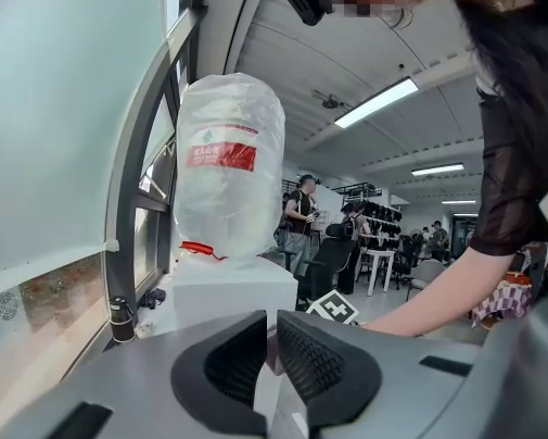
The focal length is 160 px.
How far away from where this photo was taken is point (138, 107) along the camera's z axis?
1.908ft

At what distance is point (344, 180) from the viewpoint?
4.485m

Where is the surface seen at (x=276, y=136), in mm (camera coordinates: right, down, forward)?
(6, -207, 386)

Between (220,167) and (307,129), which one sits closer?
(220,167)

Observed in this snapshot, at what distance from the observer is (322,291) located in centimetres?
140.9

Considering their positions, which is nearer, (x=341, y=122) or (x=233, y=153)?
(x=233, y=153)

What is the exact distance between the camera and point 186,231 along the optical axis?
1.140 feet

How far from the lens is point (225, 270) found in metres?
0.346

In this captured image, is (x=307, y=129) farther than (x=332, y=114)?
Yes

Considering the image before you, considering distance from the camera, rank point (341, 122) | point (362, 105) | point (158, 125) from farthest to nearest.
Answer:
point (341, 122), point (362, 105), point (158, 125)

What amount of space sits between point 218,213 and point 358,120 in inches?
94.12

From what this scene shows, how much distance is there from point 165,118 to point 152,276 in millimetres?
1365

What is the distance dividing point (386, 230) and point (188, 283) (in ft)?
15.622

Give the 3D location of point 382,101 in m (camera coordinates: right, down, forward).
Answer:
(1.226, -1.346, 1.457)

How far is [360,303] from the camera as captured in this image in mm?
2101

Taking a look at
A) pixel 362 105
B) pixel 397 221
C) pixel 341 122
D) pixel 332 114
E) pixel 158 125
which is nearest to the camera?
pixel 158 125

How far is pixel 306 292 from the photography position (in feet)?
4.627

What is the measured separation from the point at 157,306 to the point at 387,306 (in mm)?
2782

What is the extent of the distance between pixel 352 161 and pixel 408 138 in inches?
58.52

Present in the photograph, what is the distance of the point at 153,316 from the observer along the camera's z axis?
703 millimetres

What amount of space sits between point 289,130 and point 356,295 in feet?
10.456

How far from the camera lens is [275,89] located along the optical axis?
1.971 m

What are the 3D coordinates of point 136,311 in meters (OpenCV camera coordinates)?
(-0.706, 0.463, 0.612)
